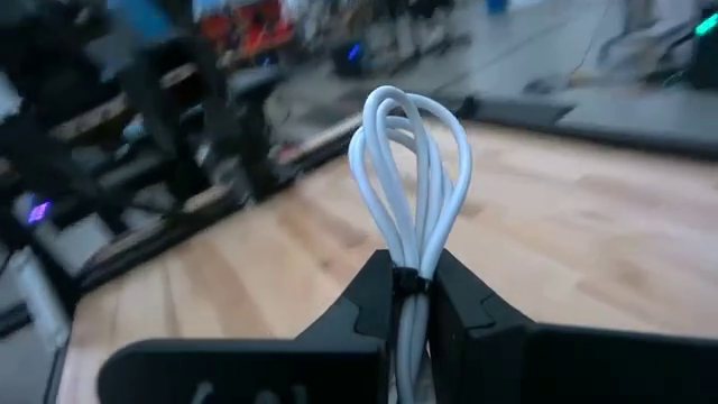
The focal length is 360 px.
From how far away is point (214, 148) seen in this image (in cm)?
65.9

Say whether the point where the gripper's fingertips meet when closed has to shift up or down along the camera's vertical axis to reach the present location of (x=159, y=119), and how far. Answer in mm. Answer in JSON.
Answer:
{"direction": "up", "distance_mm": 92}

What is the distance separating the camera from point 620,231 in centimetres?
38.9

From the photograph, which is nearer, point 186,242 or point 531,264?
point 531,264

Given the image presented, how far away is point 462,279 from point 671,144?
56.6 cm

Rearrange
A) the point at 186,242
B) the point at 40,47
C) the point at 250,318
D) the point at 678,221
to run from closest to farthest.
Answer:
the point at 40,47 < the point at 678,221 < the point at 250,318 < the point at 186,242

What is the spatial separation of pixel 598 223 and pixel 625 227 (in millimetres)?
26

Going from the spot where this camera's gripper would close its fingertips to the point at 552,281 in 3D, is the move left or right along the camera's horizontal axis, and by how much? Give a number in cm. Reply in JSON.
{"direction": "right", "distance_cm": 17.8}

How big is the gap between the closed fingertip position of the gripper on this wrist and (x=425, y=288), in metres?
0.02

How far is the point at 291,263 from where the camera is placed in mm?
542

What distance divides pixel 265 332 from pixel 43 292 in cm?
39.8

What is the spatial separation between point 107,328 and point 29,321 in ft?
0.42

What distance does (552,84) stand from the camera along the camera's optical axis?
2.67 m

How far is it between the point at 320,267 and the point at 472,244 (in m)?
0.21

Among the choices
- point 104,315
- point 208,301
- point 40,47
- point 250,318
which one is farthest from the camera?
point 104,315

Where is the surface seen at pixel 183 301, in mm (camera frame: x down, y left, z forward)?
(146, 272, 543)

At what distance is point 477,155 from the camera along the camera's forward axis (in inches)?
26.00

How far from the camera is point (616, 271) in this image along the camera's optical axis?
1.138 feet

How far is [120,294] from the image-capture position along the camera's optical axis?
0.62 m

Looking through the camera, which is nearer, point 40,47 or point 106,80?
point 40,47

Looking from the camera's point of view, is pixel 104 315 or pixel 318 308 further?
pixel 104 315

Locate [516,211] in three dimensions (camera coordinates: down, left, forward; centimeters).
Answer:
(1.0, -20.2, 48.1)

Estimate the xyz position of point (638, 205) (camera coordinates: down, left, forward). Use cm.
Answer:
(0.2, -31.6, 41.5)

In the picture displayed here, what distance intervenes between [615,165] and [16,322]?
0.92m

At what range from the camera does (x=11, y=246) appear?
21.19 inches

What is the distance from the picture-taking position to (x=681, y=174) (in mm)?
439

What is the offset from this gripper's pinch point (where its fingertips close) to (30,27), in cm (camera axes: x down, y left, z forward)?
(-14.1, 24.3, 14.2)
